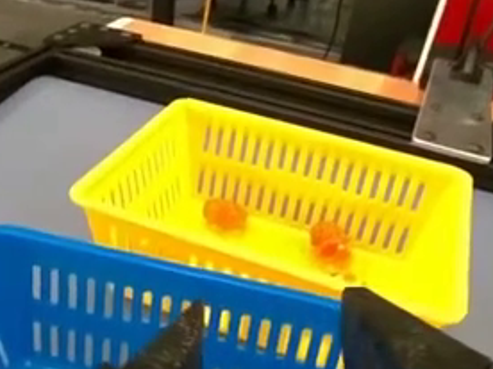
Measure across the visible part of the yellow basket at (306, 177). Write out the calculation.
Physical size ≈ 15.1 cm
Opposite edges: (102, 160), (468, 249)
Size in pixels = √((468 - 102)² + (249 - 160)²) = 377 px
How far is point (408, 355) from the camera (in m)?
0.077
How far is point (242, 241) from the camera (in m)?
0.300
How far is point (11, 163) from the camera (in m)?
0.344
